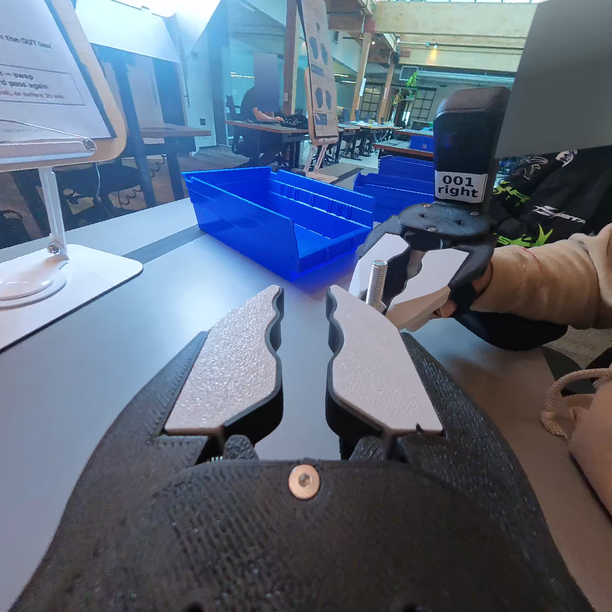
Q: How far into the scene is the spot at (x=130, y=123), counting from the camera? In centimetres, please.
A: 56.7
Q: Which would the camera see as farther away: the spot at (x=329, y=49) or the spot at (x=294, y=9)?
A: spot at (x=294, y=9)
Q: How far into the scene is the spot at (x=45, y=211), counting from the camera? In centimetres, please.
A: 147.2
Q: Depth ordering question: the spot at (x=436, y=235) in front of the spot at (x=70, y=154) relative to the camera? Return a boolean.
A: true
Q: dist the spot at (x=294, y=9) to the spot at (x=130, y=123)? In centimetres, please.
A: 571.0
